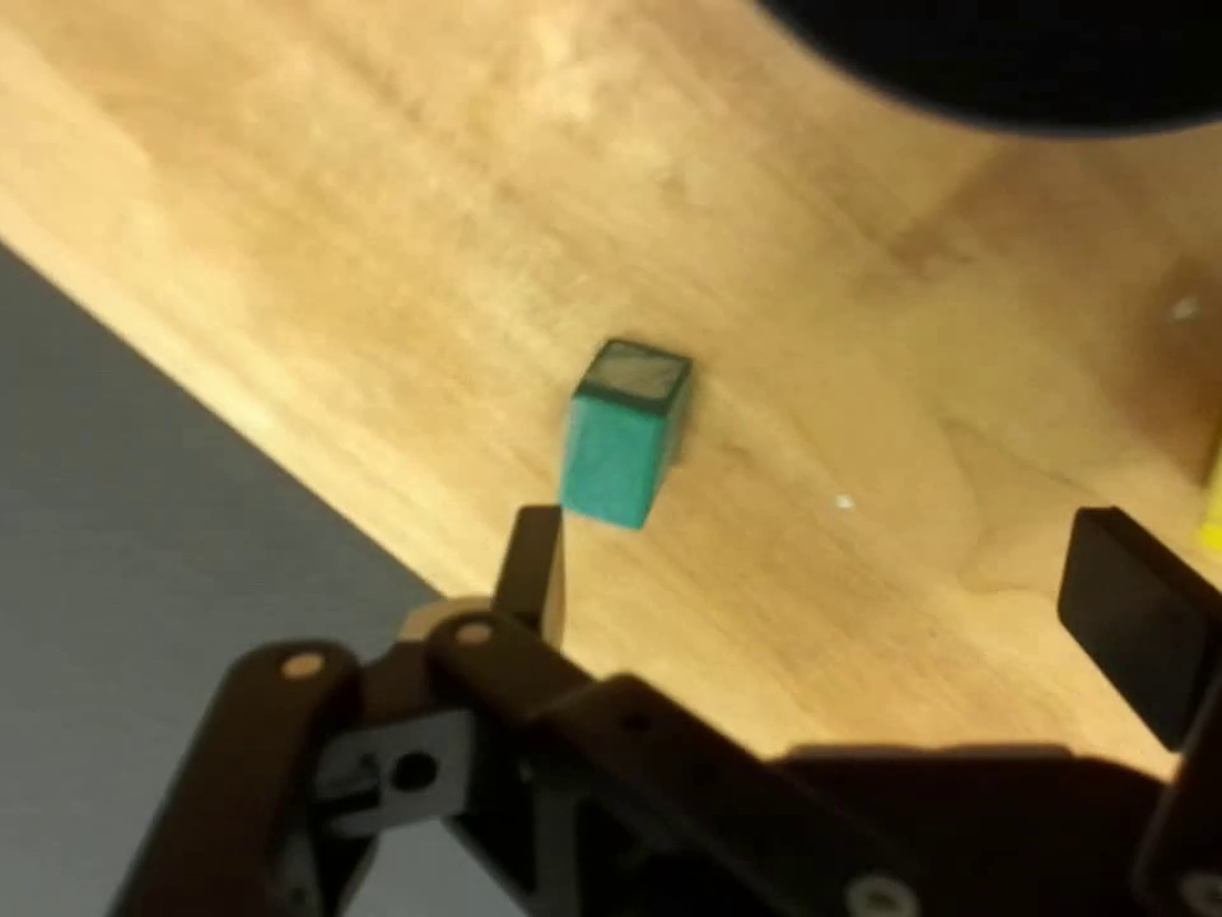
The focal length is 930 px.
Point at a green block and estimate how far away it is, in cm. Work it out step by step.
Location: (632, 396)
Edges: (601, 518), (644, 345)
Apparent size = sqrt((644 - 601)^2 + (518 - 345)^2) = 178 px
True size: about 5.4 cm
Distance = focal length * true size / apparent size = 930 * 5.4 / 178 = 28.2 cm
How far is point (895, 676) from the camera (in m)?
0.33
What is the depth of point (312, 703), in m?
0.10
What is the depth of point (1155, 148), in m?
0.22
